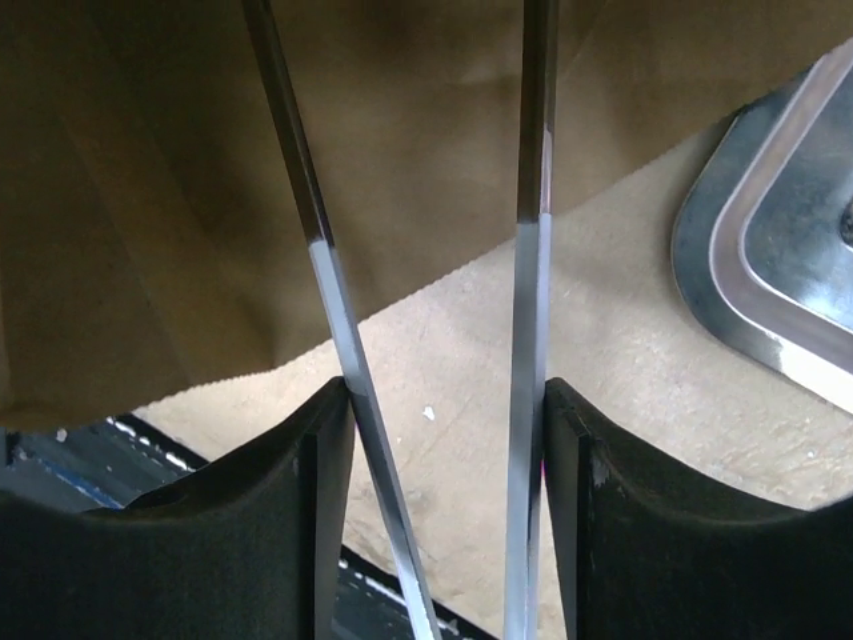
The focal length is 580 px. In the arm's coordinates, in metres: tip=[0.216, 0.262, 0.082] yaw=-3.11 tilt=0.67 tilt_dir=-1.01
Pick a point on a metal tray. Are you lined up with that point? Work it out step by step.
Metal tray: at (841, 239)
Spot straight below the gripper: (522, 313)
Offset right in the image ≈ 0.095 m
Offset up in the image ≈ 0.034 m
Image right, in the arm's axes = (cos(yaw), sin(yaw)) = (cos(-3.11), sin(-3.11)) = (-1.000, -0.032)
Image up, in the arm's axes = (-sin(yaw), cos(yaw)) = (0.032, -1.000)
Move = offset right × image right + offset up × image up = 0.095 × (-1.000, -0.032) + 0.034 × (0.032, -1.000) = (-0.094, -0.037) m
Target = tip + move = (0.216, 0.262) + (-0.094, -0.037) = (0.122, 0.225) m
Distance to move = √((-0.094)² + (-0.037)²) = 0.101 m
Lined up (within 0.02 m)? 0.101 ≥ 0.02, so no
